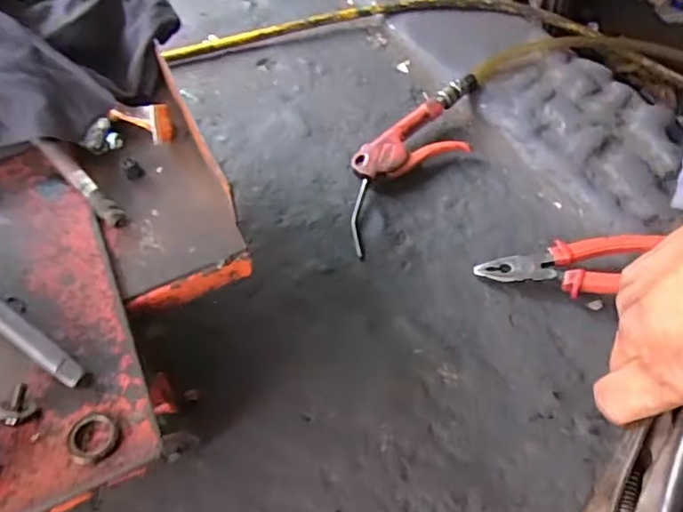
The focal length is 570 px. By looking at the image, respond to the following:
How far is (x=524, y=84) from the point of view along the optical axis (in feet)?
2.27

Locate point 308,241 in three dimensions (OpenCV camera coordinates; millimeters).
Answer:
(-35, -15, 602)

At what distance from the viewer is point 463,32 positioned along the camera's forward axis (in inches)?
30.27

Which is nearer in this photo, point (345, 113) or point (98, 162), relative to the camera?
point (98, 162)

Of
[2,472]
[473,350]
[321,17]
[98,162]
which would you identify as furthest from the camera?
[321,17]

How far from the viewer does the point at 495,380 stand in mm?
496

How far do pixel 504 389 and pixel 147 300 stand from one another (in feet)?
0.99

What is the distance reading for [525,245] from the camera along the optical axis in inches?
22.89

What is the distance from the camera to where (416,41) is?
0.76 meters

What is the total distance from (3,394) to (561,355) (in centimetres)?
42.9

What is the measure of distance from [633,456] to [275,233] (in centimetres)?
42.1

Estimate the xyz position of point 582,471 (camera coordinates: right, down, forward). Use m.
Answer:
(0.188, 0.168, 0.448)

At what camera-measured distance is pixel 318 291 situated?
1.869ft

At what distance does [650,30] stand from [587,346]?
2.186 feet

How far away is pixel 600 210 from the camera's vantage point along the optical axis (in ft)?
1.86

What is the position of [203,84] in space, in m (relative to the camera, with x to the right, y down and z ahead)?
(-0.184, -0.228, 0.766)

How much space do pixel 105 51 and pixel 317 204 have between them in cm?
25.2

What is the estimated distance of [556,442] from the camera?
0.46 metres

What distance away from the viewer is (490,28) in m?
0.78

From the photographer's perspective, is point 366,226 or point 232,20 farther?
point 232,20

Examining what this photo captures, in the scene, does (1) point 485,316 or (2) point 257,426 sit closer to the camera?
(2) point 257,426

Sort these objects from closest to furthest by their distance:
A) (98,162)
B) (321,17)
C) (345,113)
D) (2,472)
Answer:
(2,472), (98,162), (345,113), (321,17)

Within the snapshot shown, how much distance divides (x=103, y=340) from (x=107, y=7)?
0.945ft
